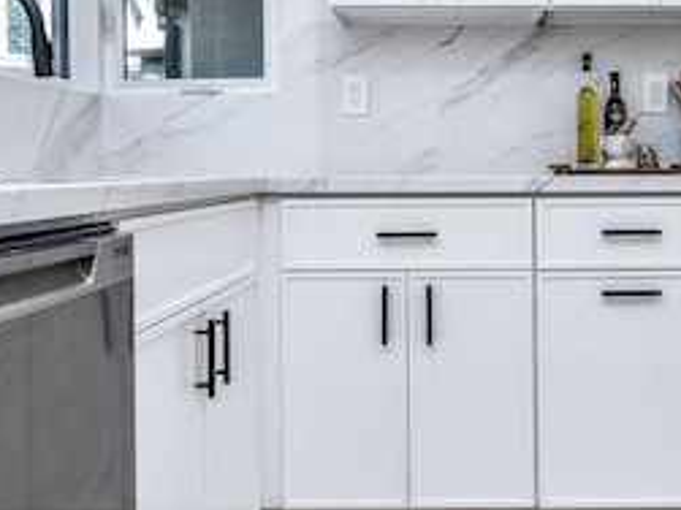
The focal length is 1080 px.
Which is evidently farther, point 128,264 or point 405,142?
point 405,142

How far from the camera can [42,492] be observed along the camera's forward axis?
1233mm

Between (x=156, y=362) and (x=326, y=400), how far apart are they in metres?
0.97

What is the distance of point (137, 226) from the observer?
1692mm

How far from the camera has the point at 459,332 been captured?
2655mm

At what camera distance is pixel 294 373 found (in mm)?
2725

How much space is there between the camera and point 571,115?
10.3 feet

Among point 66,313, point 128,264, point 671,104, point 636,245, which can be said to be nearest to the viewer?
point 66,313

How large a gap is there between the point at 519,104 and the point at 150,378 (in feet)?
5.72

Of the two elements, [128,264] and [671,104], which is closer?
[128,264]

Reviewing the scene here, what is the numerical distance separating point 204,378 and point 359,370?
2.12ft

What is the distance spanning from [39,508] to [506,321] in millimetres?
1588

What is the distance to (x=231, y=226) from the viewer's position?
2395 mm

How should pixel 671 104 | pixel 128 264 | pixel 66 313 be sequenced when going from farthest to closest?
pixel 671 104
pixel 128 264
pixel 66 313

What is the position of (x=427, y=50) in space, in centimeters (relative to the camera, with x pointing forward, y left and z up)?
(320, -26, 61)

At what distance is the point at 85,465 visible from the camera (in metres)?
1.38

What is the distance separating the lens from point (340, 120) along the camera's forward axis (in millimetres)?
3273

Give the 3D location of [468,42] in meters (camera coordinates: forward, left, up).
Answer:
(3.18, -0.38, 0.64)

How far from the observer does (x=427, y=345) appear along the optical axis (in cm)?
267

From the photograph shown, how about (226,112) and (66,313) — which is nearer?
(66,313)

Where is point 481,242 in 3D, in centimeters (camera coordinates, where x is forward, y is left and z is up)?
(264, -35, 3)

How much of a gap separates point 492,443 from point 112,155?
1.48 m

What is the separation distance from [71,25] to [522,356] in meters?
1.67
